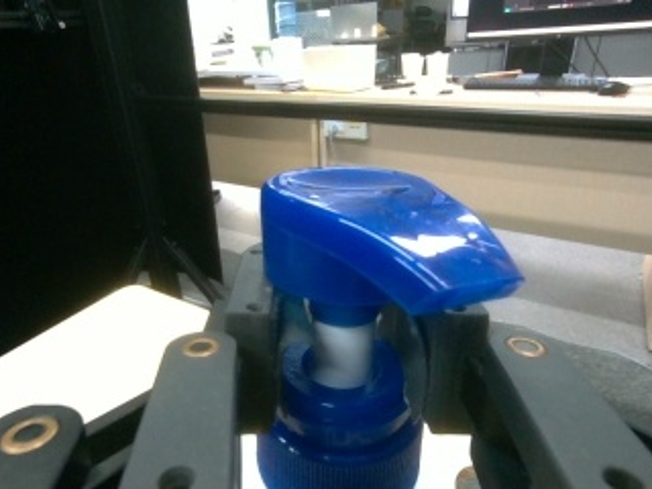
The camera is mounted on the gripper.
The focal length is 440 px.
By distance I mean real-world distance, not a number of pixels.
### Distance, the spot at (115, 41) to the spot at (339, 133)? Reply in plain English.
As the crow flies, the spot at (115, 41) to the spot at (339, 133) is 2.5 feet.

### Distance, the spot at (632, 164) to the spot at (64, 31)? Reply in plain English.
As the crow flies, the spot at (632, 164) to the spot at (64, 31) is 5.2 feet.

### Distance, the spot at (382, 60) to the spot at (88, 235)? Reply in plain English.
As the crow flies, the spot at (382, 60) to the spot at (88, 235) is 4.1 feet.

